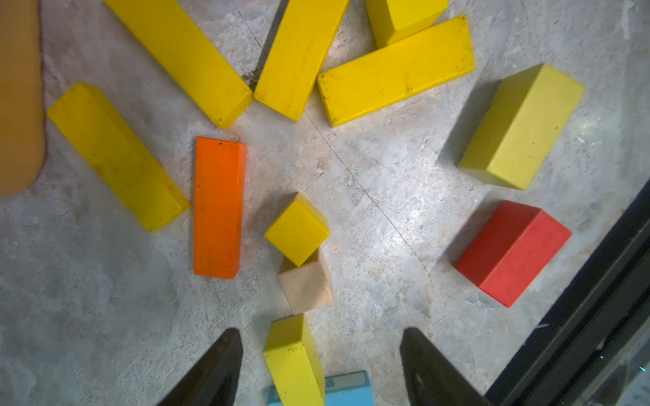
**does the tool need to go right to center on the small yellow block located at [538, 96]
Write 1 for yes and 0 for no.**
1

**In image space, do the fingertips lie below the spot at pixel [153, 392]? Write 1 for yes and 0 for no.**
0.

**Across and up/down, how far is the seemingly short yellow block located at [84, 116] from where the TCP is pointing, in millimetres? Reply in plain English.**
Just 144 mm left and 71 mm up.

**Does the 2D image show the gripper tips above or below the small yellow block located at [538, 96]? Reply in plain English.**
The gripper tips appear below the small yellow block located at [538, 96] in the 2D image.

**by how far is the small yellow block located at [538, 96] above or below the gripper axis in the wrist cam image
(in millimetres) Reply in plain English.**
Moving 82 mm up aligns it.

